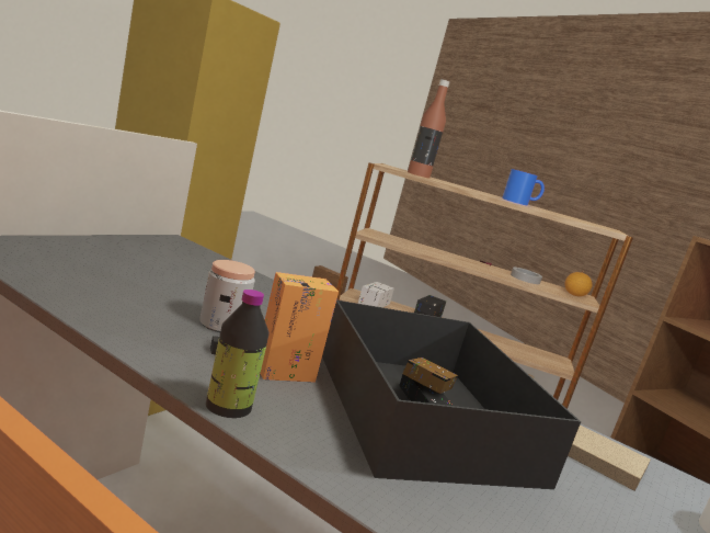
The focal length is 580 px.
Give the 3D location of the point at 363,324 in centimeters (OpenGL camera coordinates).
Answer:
(1.7, -11.6, -115.8)

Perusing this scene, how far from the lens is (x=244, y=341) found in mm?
819

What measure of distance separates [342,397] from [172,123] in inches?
55.10

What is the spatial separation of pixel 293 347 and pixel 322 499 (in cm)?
32.0

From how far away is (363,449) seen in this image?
84.8 cm

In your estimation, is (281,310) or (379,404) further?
(281,310)

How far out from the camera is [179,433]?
2209 mm

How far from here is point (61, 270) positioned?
1.254 meters

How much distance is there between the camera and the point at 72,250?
1.397 metres

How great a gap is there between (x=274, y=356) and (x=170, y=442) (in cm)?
137.0

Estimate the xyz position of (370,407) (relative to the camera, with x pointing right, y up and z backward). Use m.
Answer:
(0.024, -0.208, -0.849)

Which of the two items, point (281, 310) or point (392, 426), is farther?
point (281, 310)

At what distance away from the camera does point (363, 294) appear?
1948 millimetres

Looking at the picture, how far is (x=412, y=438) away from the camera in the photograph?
0.784 metres

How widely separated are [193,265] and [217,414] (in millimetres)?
741

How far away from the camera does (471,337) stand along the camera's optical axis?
119.4 centimetres

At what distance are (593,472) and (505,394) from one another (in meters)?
0.192

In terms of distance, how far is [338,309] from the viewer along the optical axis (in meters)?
1.105

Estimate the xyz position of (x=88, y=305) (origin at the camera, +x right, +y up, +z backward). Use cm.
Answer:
(-50.4, -7.4, -111.1)

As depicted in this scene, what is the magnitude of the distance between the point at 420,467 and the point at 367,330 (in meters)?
0.399
